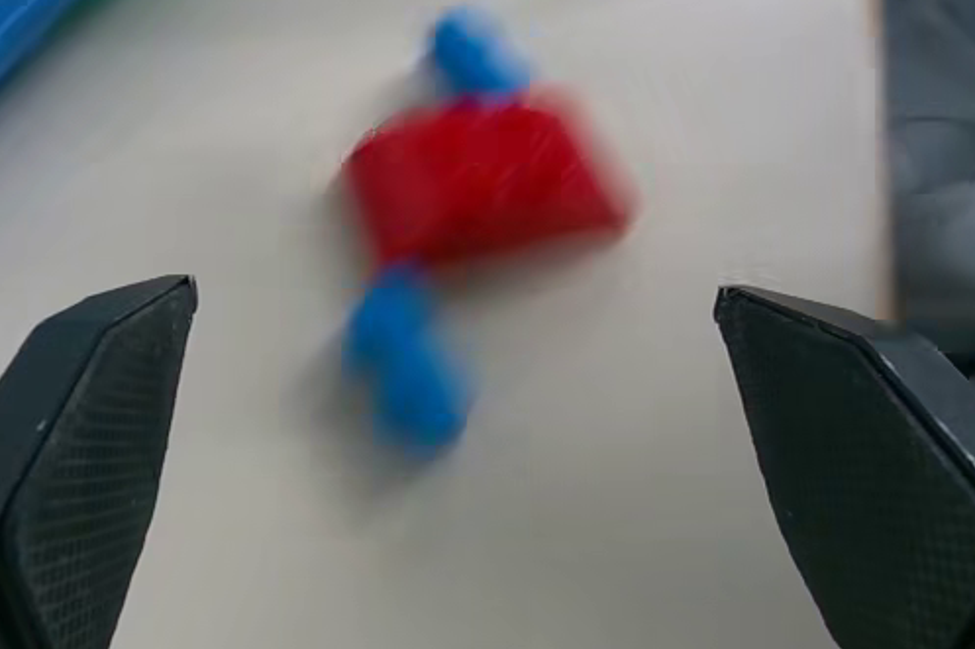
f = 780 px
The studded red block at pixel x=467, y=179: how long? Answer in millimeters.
Roughly 53 mm.

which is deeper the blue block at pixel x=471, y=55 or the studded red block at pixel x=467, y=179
The blue block is the more distant one.

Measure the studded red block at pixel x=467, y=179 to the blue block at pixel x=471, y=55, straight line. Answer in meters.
About 0.045 m.

